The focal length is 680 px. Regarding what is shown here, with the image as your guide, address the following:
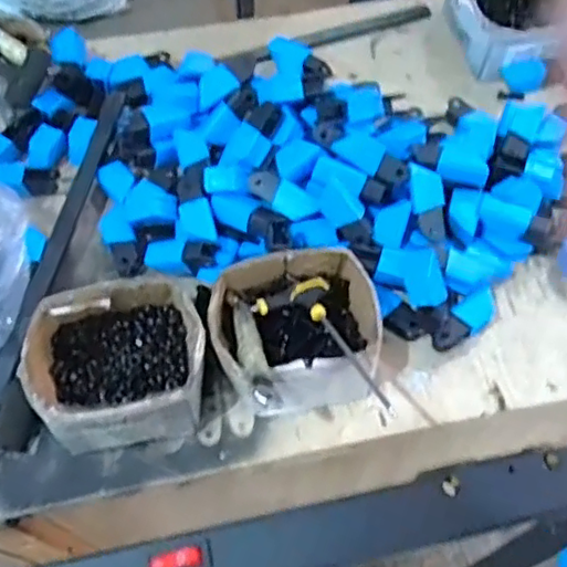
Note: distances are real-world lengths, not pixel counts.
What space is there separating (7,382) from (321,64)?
0.552 m

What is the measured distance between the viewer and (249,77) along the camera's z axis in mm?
811

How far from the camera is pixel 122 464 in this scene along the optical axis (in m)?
0.654

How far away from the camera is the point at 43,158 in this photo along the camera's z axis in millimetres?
797

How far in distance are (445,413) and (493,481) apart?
360 mm

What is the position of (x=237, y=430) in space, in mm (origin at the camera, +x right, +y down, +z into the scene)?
(-46, 144, 670)

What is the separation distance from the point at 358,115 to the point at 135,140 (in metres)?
0.258

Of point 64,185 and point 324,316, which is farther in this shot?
point 64,185

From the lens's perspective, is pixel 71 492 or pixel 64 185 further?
pixel 64 185

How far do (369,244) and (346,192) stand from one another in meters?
0.060

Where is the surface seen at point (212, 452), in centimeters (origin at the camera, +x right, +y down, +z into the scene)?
(-6.9, 16.4, 66.1)

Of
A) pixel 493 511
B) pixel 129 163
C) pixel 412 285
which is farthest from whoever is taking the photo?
pixel 129 163

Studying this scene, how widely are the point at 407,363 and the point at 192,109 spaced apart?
388 millimetres

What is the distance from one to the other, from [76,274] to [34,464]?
21.3 centimetres

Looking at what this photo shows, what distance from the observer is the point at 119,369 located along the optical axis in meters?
0.681

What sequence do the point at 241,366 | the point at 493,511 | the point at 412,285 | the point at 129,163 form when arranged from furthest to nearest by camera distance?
the point at 129,163
the point at 412,285
the point at 241,366
the point at 493,511

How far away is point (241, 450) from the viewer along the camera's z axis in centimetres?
66.0

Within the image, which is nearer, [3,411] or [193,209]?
[3,411]

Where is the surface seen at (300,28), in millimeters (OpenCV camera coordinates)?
(23, -358, 956)

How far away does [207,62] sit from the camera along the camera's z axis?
2.736 ft

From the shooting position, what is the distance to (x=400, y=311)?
0.709 meters

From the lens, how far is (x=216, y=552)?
1.012 feet

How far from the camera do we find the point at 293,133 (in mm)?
767
